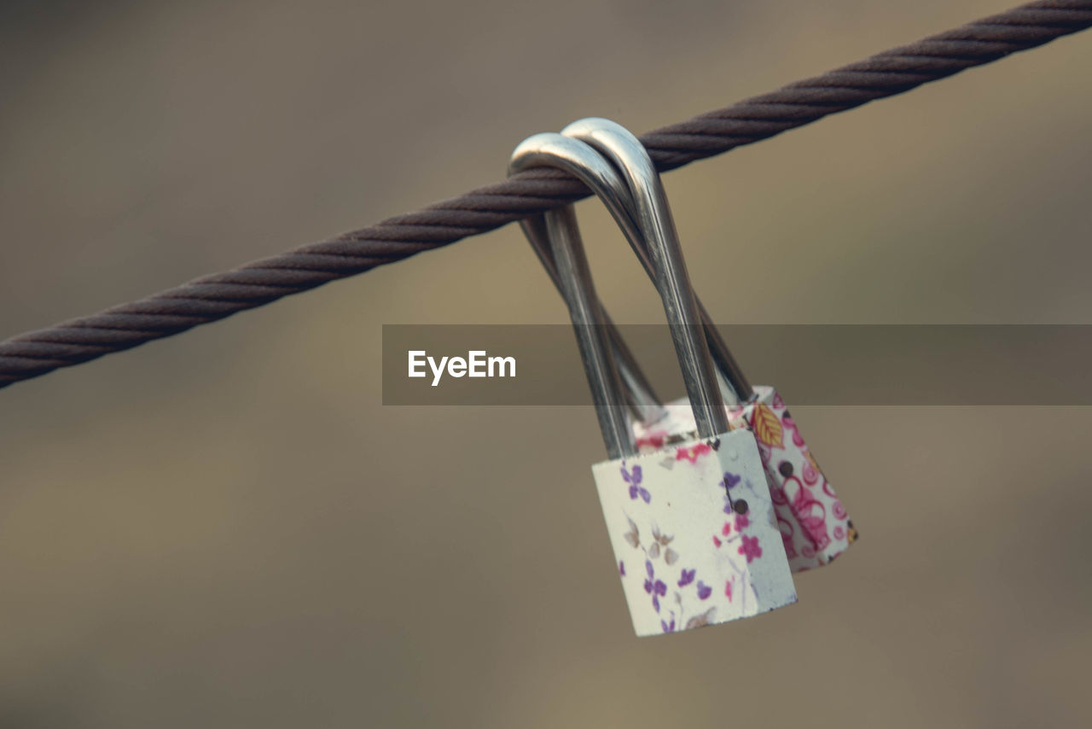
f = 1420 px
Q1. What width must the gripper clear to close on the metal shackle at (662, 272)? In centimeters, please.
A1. 2.0 cm.

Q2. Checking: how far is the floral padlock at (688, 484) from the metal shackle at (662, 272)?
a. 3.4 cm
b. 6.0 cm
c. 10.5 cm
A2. a.

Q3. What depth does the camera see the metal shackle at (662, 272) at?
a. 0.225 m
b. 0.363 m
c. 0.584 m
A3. a.

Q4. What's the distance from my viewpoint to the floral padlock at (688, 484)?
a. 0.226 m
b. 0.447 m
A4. a.

